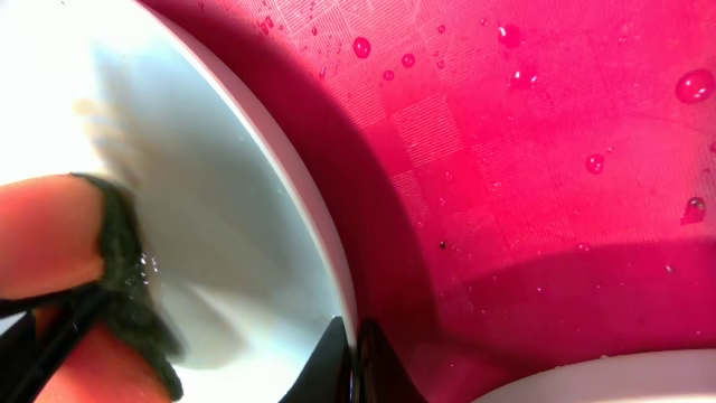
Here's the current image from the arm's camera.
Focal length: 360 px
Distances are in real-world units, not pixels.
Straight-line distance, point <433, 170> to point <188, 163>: 6.4 cm.
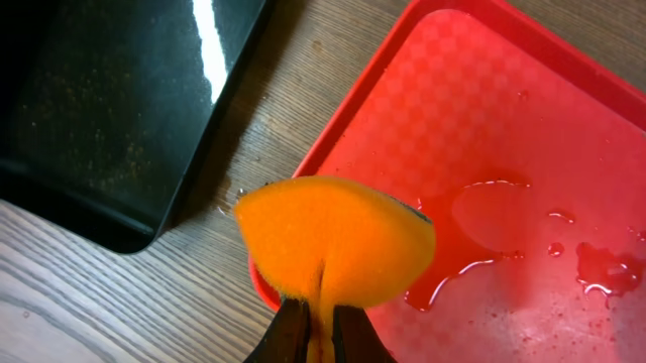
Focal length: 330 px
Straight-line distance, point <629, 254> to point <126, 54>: 44.7 cm.
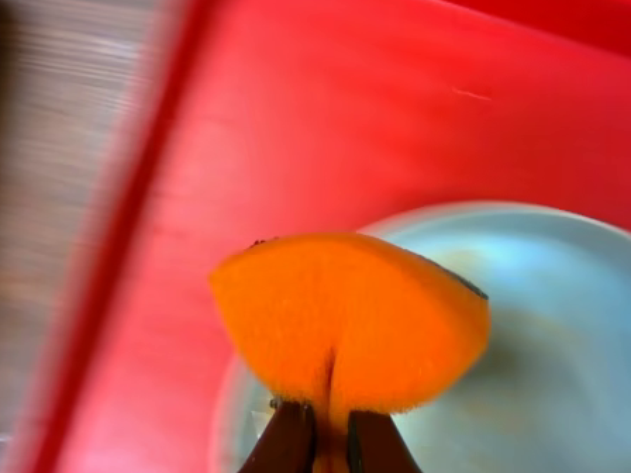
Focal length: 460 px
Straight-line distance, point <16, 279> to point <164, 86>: 10.3 cm.
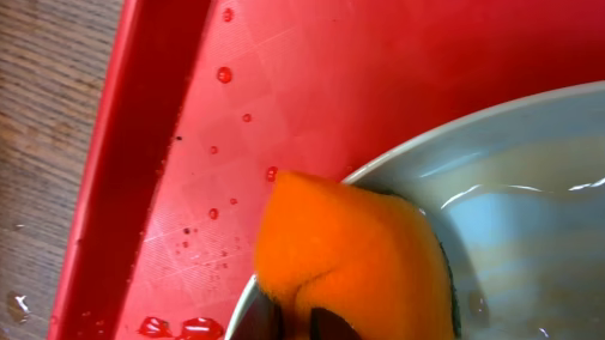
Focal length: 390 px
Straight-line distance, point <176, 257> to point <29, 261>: 5.9 cm.
